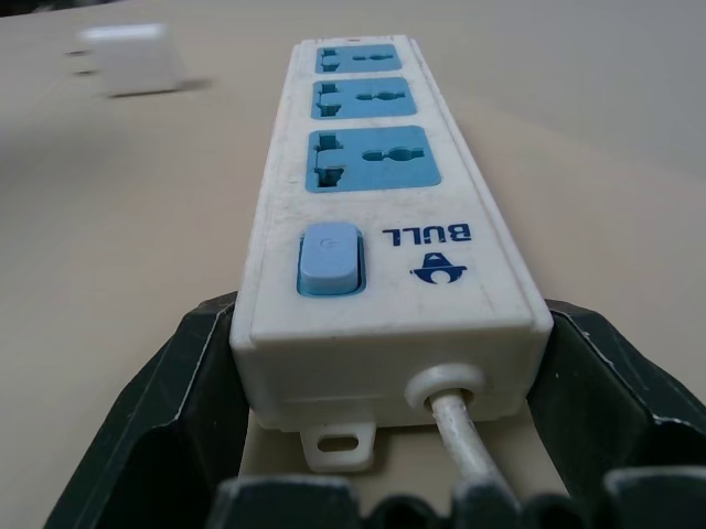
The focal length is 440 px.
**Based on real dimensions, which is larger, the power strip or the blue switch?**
the power strip

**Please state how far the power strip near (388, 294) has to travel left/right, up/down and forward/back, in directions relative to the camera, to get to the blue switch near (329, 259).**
left by 1.1 centimeters, up by 0.6 centimeters, forward by 0.2 centimeters

